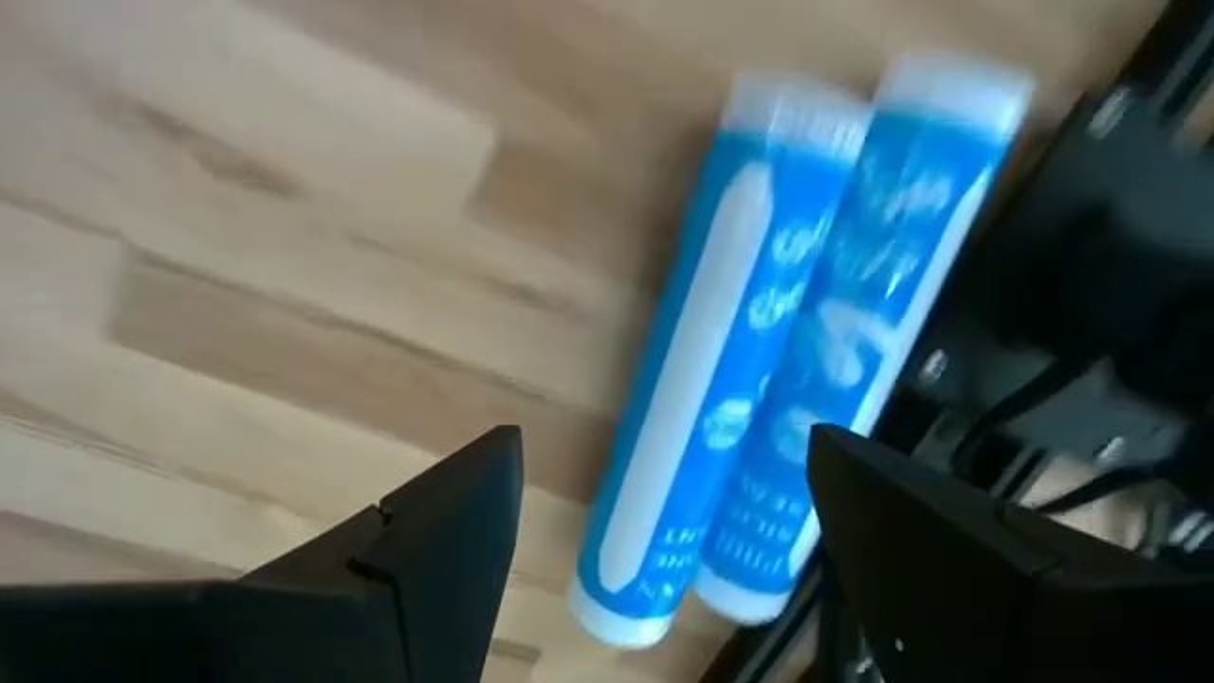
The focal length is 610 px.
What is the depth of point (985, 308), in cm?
23.6
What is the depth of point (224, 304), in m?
0.226
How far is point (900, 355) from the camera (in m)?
0.214
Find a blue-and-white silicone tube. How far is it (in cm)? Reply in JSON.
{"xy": [951, 97], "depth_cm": 18.8}
